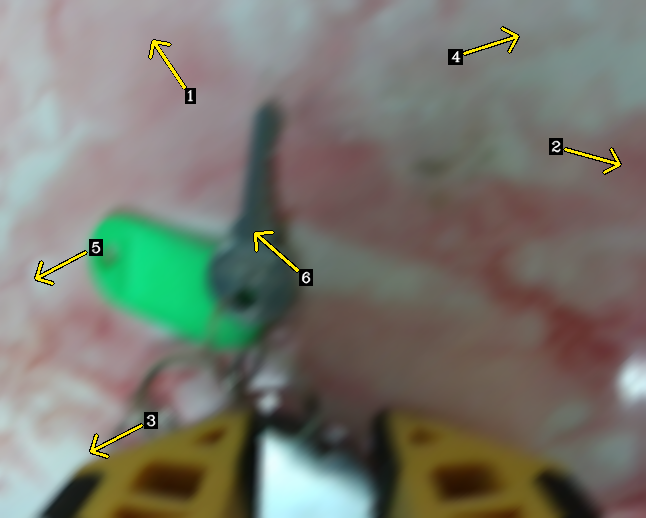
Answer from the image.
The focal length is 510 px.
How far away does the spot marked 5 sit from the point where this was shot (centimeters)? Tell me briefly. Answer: 13.0 cm, roughly.
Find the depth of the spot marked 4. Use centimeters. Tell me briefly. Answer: Estimated at 7.0 cm.
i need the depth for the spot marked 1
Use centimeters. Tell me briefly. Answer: Estimated at 9.5 cm.
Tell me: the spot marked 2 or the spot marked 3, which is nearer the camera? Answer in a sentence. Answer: The spot marked 2 is closest.
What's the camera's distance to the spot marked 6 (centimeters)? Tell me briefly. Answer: 9.3 cm or so.
